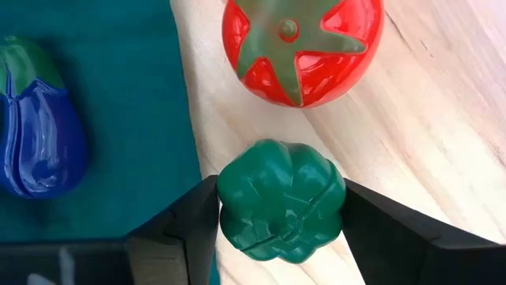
Input: Find the true width of the green toy pepper. Roughly is fine.
Output: 4 cm.
Input: Need the closer of the tomato and the eggplant to the camera.
Output: The tomato.
